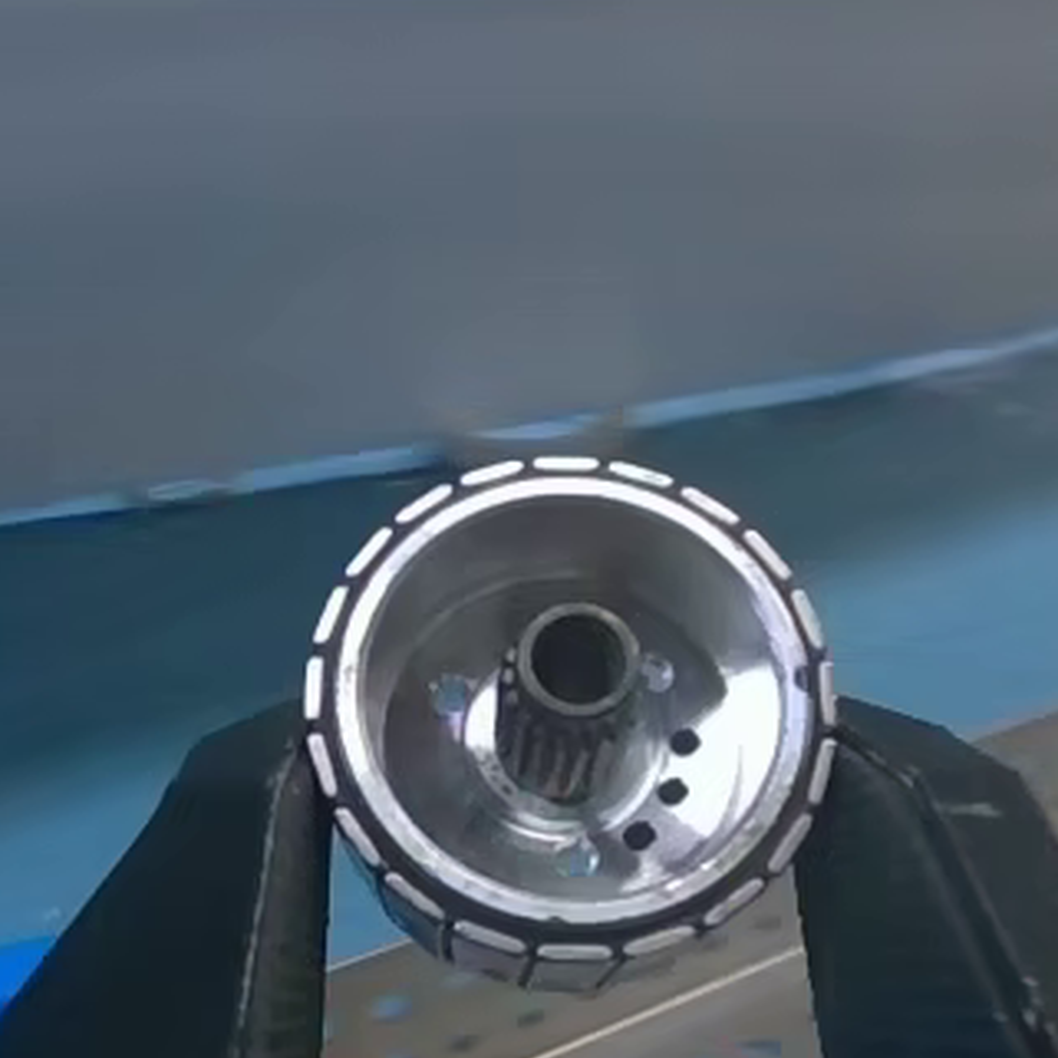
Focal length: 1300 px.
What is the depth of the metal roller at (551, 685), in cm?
9.5
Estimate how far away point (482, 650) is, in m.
0.102
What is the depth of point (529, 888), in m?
0.093
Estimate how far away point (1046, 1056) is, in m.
0.062
